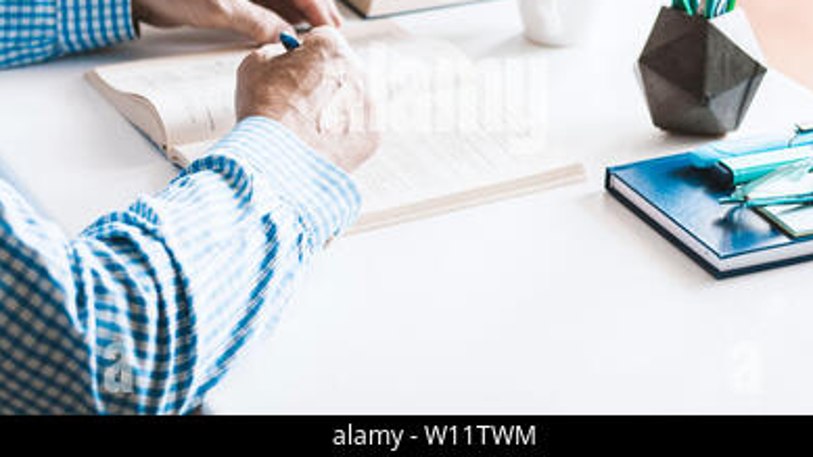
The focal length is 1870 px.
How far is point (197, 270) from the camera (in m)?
1.025
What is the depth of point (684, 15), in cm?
119.6
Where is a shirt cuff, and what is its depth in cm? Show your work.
Location: (293, 174)
Endpoints: (235, 128), (354, 220)
Apparent span = √((354 − 235)² + (220 − 128)²) = 150 px
Physical span ≈ 8.8 cm
Distance from the camera = focal length × physical span / apparent span = 1870 × 8.8 / 150 = 109.7 cm
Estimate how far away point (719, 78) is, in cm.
119.2
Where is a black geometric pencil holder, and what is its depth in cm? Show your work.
Location: (699, 74)
Endpoints: (669, 7), (722, 134)
Apparent span = √((722 − 669)² + (134 − 7)²) = 138 px
Physical span ≈ 8.8 cm
Distance from the camera = focal length × physical span / apparent span = 1870 × 8.8 / 138 = 119.2 cm
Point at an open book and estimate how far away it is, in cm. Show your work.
Location: (414, 122)
Endpoints: (93, 84), (582, 167)
Apparent span = √((582 − 93)² + (167 − 84)²) = 496 px
Physical span ≈ 32.5 cm
Distance from the camera = focal length × physical span / apparent span = 1870 × 32.5 / 496 = 122.5 cm
